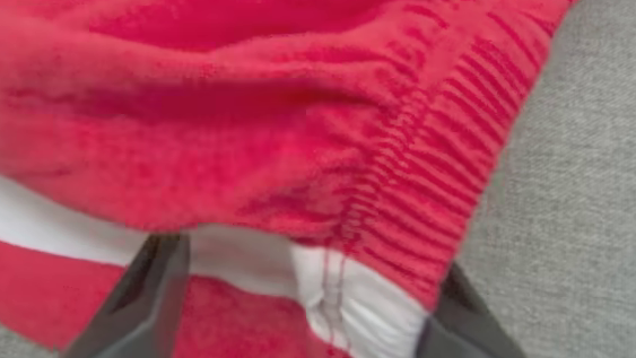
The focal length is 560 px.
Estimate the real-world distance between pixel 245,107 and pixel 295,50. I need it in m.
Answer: 0.013 m
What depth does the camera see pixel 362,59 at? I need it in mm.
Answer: 93 mm
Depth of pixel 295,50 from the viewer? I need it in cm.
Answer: 9.3 cm
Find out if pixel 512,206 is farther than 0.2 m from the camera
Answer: no
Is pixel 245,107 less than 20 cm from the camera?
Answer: yes
